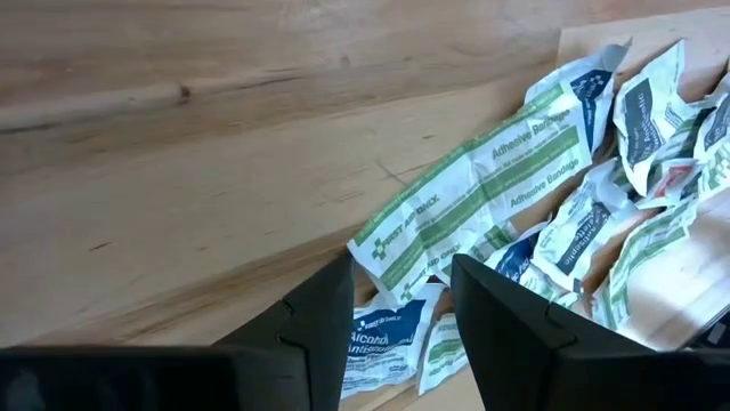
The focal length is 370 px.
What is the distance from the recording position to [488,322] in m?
0.076

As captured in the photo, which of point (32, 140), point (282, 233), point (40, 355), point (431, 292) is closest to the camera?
point (40, 355)

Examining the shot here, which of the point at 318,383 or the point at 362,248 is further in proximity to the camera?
the point at 362,248

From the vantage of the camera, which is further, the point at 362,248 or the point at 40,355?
the point at 362,248

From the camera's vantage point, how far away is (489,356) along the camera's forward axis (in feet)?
0.250

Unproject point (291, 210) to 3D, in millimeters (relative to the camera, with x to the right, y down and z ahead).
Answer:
(-18, 0, 87)

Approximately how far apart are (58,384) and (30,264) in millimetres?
47

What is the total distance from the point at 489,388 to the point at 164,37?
0.091 meters

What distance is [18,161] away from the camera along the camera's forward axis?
0.198 ft

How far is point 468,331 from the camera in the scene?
8.8 centimetres

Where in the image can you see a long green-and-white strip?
(491, 182)

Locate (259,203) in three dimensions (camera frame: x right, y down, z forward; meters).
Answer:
(-0.024, -0.001, 0.082)

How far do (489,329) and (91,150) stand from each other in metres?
0.082

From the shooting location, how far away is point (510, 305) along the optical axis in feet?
0.232

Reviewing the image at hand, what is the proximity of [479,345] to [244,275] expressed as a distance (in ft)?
0.186

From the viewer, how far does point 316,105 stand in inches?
3.15

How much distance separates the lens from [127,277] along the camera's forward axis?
0.252 feet

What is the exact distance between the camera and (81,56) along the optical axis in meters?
0.058
